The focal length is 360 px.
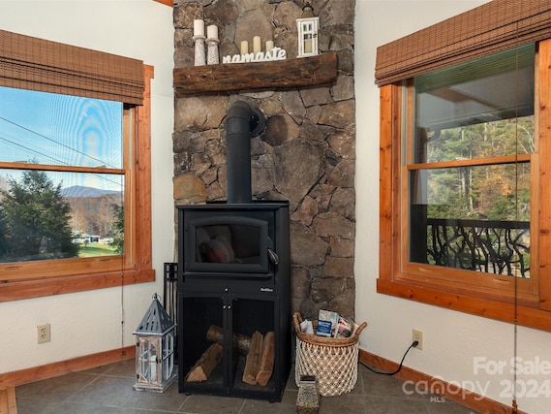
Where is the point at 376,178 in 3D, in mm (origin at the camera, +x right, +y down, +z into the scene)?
(706, -198, 2553)

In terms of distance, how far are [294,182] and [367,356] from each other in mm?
1357

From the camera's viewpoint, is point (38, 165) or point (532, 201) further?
point (38, 165)

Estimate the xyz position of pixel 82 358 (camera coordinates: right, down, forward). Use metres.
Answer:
(-1.37, 1.07, 2.50)

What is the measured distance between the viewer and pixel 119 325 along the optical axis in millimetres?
2668

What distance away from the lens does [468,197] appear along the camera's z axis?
2.24 m

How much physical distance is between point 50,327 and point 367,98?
271cm

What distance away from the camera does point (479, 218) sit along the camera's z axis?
86.8 inches

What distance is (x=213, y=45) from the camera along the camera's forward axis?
9.20 feet

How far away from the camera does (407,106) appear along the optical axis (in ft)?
8.21

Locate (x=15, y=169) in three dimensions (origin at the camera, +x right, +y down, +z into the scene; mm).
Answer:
(-1764, -256, 2375)

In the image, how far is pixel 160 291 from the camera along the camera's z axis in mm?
2845

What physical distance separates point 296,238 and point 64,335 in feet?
5.80

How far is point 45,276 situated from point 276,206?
1703 mm

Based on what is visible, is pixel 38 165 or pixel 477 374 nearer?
pixel 477 374

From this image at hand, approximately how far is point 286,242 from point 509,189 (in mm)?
1294

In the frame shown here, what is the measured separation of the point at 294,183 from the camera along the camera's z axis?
8.88 ft

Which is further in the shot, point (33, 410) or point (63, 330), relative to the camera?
point (63, 330)

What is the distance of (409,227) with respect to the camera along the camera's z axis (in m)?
2.50

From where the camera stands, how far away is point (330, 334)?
2.25 metres

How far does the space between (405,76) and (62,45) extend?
2299 millimetres
